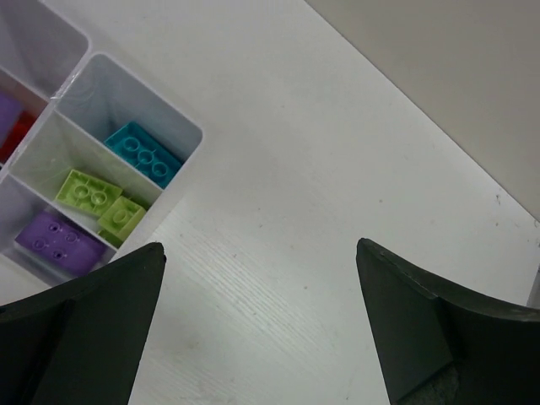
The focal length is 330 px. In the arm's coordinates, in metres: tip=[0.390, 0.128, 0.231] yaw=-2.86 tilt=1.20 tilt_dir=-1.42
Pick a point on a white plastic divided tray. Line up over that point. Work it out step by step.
White plastic divided tray: at (81, 94)
Going straight down, the gripper lands at: (200, 282)
Offset right in the picture ≈ -0.107 m
Offset up in the picture ≈ 0.124 m
Picture right, in the arm's axes = (cos(yaw), sin(yaw)) = (cos(-2.86), sin(-2.86)) = (-0.961, -0.278)
Picture up, in the arm's axes = (-sin(yaw), cos(yaw)) = (0.278, -0.961)
Move = offset right × picture right + offset up × picture up = -0.107 × (-0.961, -0.278) + 0.124 × (0.278, -0.961) = (0.137, -0.089) m
Target = tip + move = (0.390, 0.128) + (0.137, -0.089) = (0.527, 0.039) m
Length of the move = √(0.137² + (-0.089)²) = 0.163 m
Lined up before moving (within 0.02 m)? 0.163 ≥ 0.02, so no
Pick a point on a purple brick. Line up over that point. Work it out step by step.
Purple brick: at (49, 236)
Going straight down, the gripper lands at: (200, 282)
Offset right in the picture ≈ -0.129 m
Offset up in the picture ≈ 0.031 m
Picture right, in the arm's axes = (cos(yaw), sin(yaw)) = (cos(-2.86), sin(-2.86)) = (-0.961, -0.278)
Picture up, in the arm's axes = (-sin(yaw), cos(yaw)) = (0.278, -0.961)
Move = offset right × picture right + offset up × picture up = -0.129 × (-0.961, -0.278) + 0.031 × (0.278, -0.961) = (0.133, 0.006) m
Target = tip + move = (0.390, 0.128) + (0.133, 0.006) = (0.523, 0.134) m
Length of the move = √(0.133² + 0.006²) = 0.133 m
Lined up before moving (within 0.02 m)? 0.133 ≥ 0.02, so no
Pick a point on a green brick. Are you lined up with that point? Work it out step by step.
Green brick: at (83, 191)
Going straight down, the gripper lands at: (200, 282)
Offset right in the picture ≈ -0.116 m
Offset up in the picture ≈ 0.079 m
Picture right, in the arm's axes = (cos(yaw), sin(yaw)) = (cos(-2.86), sin(-2.86)) = (-0.961, -0.278)
Picture up, in the arm's axes = (-sin(yaw), cos(yaw)) = (0.278, -0.961)
Move = offset right × picture right + offset up × picture up = -0.116 × (-0.961, -0.278) + 0.079 × (0.278, -0.961) = (0.133, -0.044) m
Target = tip + move = (0.390, 0.128) + (0.133, -0.044) = (0.523, 0.084) m
Length of the move = √(0.133² + (-0.044)²) = 0.140 m
Lined up (within 0.02 m)? 0.140 ≥ 0.02, so no
